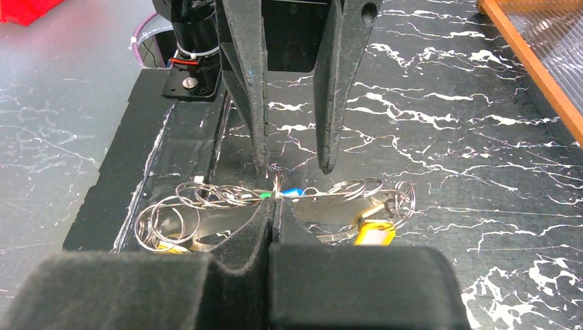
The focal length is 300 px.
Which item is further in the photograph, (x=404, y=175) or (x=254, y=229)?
(x=404, y=175)

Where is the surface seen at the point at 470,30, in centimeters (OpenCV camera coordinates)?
(28.3, -21.8, 46.8)

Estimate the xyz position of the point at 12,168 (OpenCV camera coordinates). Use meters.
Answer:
(-0.311, 0.001, 0.328)

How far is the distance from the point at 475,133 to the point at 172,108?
374 mm

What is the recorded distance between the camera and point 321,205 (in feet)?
0.52

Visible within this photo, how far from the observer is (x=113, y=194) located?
31.0 centimetres

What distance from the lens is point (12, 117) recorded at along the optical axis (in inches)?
14.52

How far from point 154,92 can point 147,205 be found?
166mm

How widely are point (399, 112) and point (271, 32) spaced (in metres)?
0.25

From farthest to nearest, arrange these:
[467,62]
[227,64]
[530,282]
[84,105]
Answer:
[467,62] → [84,105] → [530,282] → [227,64]

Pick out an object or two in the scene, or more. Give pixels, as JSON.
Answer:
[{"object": "yellow key", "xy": [375, 232]}]

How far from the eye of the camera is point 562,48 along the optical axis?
1.403ft

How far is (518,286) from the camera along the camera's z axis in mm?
264

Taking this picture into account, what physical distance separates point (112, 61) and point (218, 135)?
21.8 centimetres

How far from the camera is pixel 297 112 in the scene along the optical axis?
1.224ft

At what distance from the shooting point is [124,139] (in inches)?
13.69

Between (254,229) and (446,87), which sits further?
(446,87)

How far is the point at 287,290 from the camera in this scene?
0.03 meters
